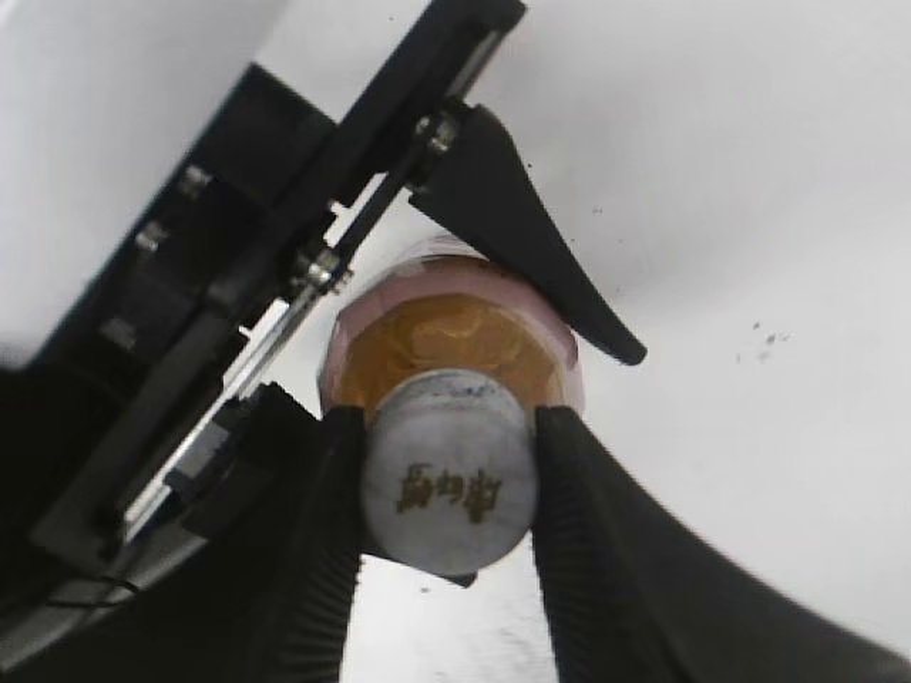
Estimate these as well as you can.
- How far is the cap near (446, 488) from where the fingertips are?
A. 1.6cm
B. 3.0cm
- A
